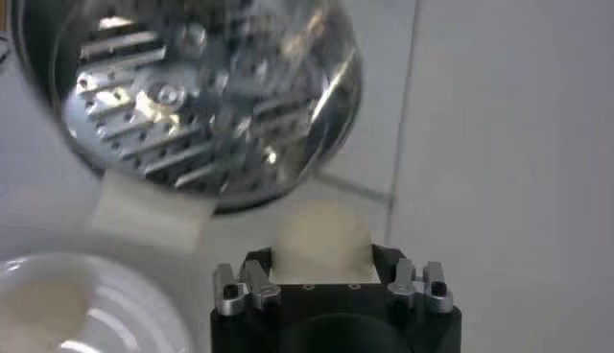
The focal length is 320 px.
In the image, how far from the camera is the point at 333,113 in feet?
1.121

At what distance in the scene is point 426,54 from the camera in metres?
0.681

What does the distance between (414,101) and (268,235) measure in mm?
404

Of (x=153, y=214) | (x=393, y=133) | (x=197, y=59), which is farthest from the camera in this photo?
(x=393, y=133)

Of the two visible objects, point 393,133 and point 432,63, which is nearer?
point 393,133

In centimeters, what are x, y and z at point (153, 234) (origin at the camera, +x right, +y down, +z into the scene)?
(-12.4, 4.1, 24.9)

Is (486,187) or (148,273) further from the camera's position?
(486,187)

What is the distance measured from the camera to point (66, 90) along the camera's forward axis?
0.950 feet

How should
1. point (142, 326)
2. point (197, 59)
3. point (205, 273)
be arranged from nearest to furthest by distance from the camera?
1. point (197, 59)
2. point (142, 326)
3. point (205, 273)

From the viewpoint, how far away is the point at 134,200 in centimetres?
24.4

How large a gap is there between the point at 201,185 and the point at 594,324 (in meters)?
0.859

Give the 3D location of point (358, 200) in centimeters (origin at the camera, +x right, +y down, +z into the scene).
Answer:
(8.4, 3.0, 54.6)

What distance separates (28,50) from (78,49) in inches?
2.92

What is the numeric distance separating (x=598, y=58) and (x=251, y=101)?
45.63 inches

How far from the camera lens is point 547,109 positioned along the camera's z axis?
808 mm

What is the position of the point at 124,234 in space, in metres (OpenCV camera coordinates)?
(-0.145, 0.041, 0.245)

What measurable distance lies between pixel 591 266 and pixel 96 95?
99.2cm

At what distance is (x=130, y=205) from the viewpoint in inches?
9.58

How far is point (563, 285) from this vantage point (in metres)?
0.673

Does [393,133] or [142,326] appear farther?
[393,133]

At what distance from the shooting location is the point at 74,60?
29.9cm

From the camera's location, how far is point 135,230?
246 mm

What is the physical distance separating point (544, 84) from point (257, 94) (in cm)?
84.2
